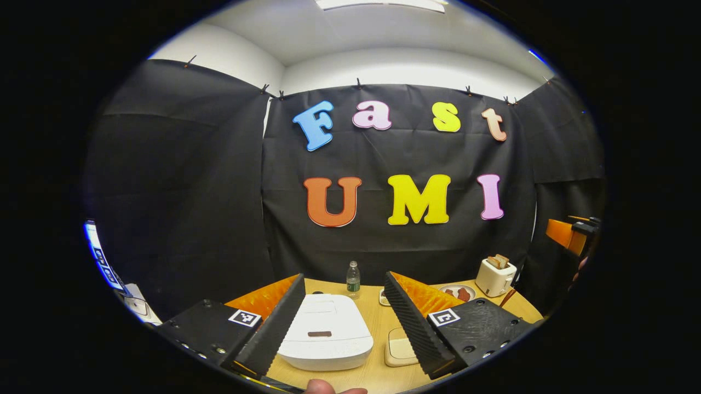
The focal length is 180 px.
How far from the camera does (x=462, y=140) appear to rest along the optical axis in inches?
30.64

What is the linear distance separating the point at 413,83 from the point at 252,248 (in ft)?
5.195

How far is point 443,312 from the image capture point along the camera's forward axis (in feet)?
0.197

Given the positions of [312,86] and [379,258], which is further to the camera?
[312,86]

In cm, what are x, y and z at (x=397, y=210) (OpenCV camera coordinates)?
(24.2, 6.9, 85.4)

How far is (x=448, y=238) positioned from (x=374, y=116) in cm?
84.9

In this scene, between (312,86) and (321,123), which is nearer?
(321,123)

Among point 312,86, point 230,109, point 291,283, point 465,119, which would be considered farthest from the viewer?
point 312,86

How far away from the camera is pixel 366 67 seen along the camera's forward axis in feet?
3.421

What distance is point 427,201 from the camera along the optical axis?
82.5cm

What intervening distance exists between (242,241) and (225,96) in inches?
36.02

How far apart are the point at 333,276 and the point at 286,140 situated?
3.077 feet

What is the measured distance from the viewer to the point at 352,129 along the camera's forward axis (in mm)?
897

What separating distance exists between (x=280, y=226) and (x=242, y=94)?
0.938m

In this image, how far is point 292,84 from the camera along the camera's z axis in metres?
1.174

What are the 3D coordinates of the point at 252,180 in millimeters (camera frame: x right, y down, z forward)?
(-532, -116, 849)

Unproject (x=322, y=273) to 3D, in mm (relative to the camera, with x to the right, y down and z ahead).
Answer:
(-151, 486, 907)

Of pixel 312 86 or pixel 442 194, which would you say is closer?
pixel 442 194

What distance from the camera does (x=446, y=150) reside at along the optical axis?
0.792 m

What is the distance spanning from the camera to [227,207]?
2.315 feet

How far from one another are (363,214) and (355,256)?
0.263 metres

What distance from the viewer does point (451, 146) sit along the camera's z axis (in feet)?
2.579

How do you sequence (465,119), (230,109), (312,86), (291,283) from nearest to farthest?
(291,283)
(230,109)
(465,119)
(312,86)
